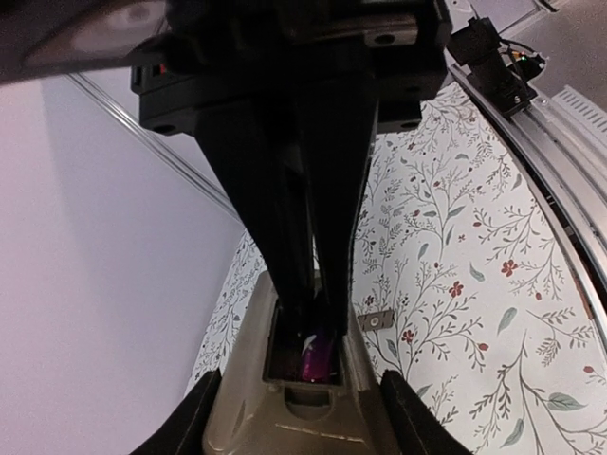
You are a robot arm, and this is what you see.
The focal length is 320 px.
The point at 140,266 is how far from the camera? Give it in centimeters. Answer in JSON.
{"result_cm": 68.7}
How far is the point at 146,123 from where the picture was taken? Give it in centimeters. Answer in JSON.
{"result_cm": 9.0}
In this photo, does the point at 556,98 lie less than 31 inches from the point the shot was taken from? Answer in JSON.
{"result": true}
